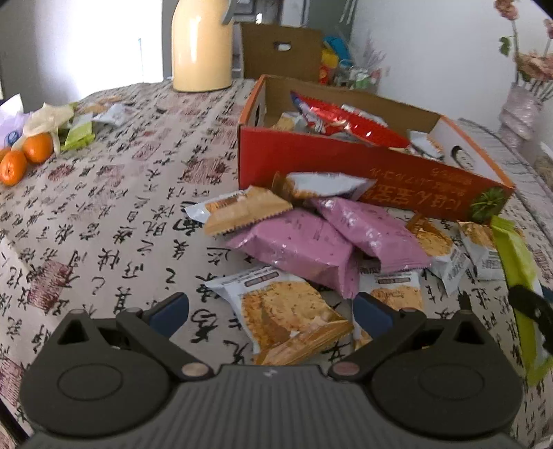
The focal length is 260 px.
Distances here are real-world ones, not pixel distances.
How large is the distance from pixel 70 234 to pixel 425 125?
53.9cm

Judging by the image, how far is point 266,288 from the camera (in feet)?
0.52

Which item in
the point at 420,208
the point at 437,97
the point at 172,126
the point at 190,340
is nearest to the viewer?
the point at 190,340

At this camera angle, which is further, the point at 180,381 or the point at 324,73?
the point at 324,73

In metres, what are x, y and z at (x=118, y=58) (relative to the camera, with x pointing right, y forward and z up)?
(-1.647, 1.942, 1.857)

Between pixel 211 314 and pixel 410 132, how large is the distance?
0.36 metres

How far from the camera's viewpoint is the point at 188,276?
0.18m

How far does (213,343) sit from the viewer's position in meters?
0.14

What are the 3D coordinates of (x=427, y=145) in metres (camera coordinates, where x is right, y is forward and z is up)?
(0.229, 0.316, 0.126)

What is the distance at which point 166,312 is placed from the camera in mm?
106

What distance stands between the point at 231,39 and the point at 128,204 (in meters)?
0.46

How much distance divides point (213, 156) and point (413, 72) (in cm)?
159.7

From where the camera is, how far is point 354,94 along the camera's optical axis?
361 millimetres

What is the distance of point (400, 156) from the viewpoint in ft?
0.65

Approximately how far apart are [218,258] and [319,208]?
0.09 meters

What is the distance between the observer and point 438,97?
1.01m

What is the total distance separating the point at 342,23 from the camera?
213.4 centimetres

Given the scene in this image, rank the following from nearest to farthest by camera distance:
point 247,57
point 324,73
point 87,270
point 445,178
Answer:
point 87,270 < point 445,178 < point 247,57 < point 324,73

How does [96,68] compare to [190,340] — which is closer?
[190,340]

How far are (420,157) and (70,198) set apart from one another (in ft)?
1.18

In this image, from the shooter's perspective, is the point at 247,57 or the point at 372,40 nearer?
the point at 247,57

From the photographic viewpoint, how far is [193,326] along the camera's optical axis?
0.496 ft

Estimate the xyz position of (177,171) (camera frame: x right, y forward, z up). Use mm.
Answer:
(-104, 267, 66)
